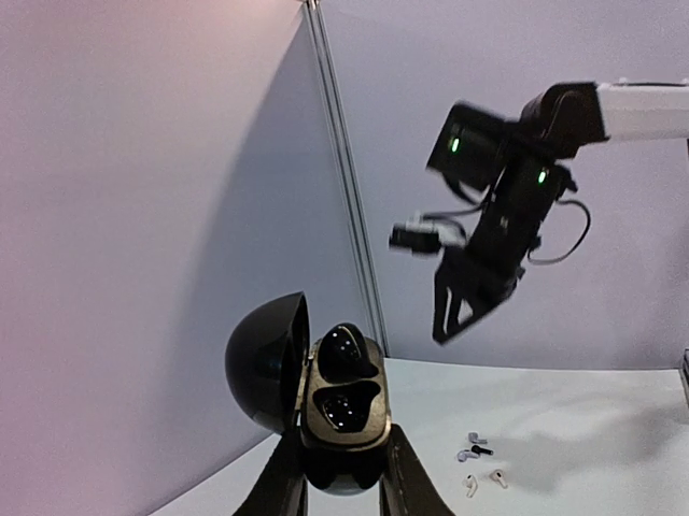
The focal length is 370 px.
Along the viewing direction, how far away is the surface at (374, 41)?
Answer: 75.2 cm.
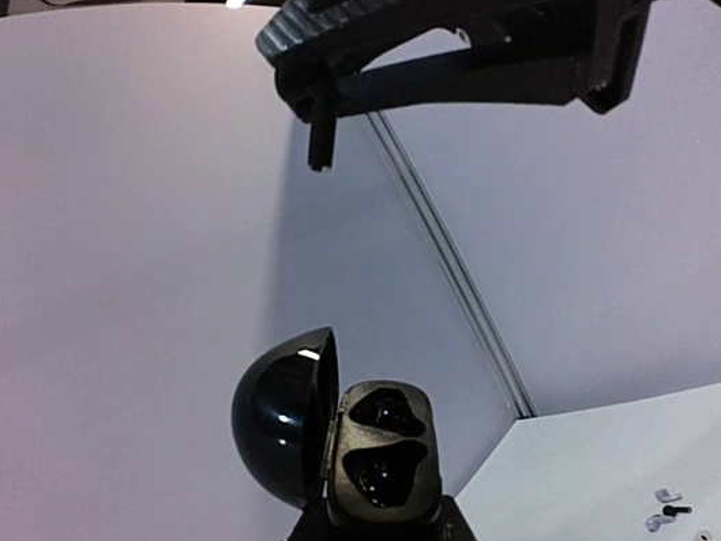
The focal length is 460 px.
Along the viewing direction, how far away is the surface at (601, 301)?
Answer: 69.7 cm.
